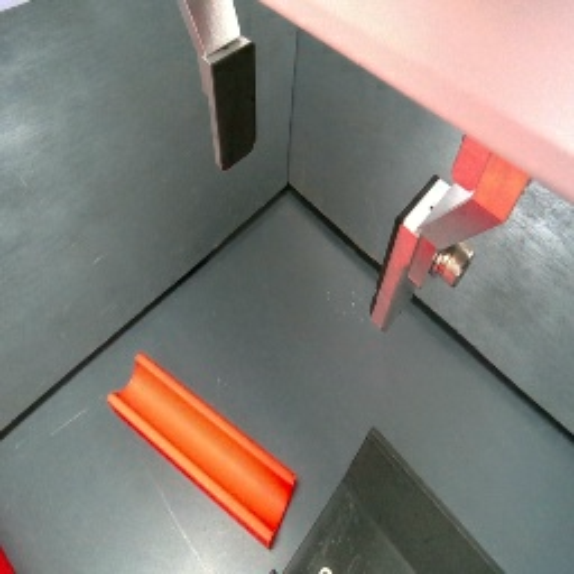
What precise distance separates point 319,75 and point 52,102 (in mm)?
260

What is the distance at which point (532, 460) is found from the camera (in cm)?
27.5

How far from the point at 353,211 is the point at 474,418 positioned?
7.18 inches

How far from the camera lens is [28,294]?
28.2 centimetres

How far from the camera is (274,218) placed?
395 millimetres

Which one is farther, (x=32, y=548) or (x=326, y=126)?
(x=326, y=126)

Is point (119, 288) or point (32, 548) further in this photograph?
point (119, 288)

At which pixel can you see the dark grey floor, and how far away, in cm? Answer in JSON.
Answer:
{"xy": [339, 337], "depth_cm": 32.5}

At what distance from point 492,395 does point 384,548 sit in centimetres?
14.1

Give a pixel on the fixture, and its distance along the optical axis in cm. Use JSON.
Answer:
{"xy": [406, 530], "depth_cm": 23.6}

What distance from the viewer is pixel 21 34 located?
0.273 meters

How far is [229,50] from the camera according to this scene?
0.400 feet

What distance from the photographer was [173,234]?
342mm

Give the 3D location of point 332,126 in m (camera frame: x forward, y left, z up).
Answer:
(0.380, -0.057, 0.132)

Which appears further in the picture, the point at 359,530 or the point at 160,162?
the point at 160,162

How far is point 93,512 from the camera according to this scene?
257 millimetres

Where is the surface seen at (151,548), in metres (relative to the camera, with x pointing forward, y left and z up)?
(0.247, 0.091, -0.138)

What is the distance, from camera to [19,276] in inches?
10.95

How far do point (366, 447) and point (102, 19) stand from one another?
0.342m
